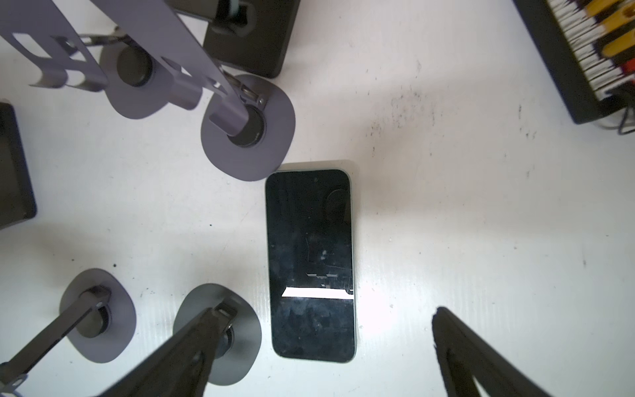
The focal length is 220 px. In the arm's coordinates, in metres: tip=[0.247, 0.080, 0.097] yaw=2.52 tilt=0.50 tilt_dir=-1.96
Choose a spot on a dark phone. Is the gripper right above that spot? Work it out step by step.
Dark phone: at (311, 265)
Spot straight below the gripper: (337, 260)
Offset right in the image: about -0.022 m
Offset up in the image: about -0.004 m
Image right, in the arm's axes = (cos(yaw), sin(yaw)) = (cos(2.52), sin(2.52)) = (-0.813, 0.582)
Image up, in the arm's axes = (-sin(yaw), cos(yaw)) = (-0.582, -0.813)
Move = offset right * image right + offset up * image up = -0.022 * (-0.813, 0.582) + (-0.004) * (-0.582, -0.813) = (0.020, -0.010) m
Goal = tip + move = (0.247, 0.080) + (0.020, -0.010) = (0.267, 0.070) m
Distance to move = sqrt(0.020^2 + (-0.010)^2) = 0.022 m
Lined up (within 0.02 m)? 0.022 >= 0.02, so no
